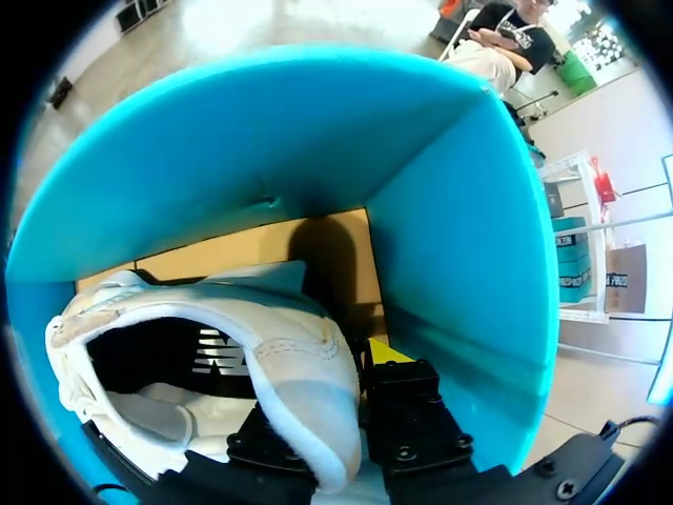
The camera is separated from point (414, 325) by 12 centimetres.
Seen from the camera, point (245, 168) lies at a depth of 7 centimetres.
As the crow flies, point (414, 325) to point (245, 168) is 12 centimetres.
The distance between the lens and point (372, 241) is 17 centimetres.
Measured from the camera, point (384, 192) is 13 centimetres away.
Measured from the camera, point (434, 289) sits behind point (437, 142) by 3 centimetres.
